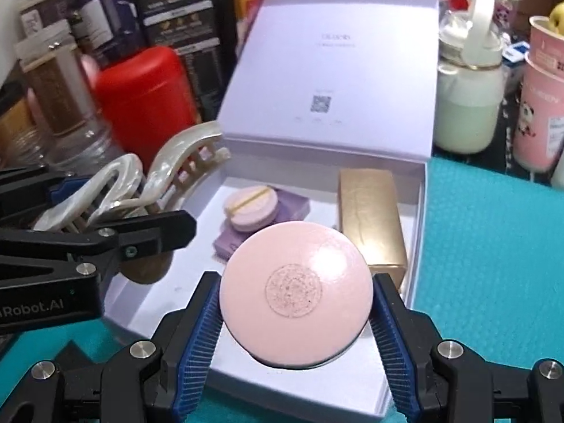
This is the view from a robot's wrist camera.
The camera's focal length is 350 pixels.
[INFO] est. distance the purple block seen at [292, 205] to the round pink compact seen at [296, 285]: 9.0 in
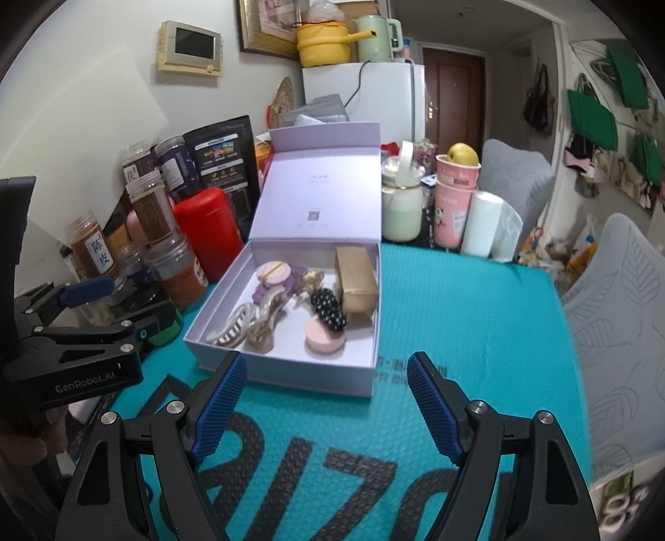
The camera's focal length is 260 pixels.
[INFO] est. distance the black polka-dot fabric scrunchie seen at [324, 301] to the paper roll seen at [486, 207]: 12.7 in
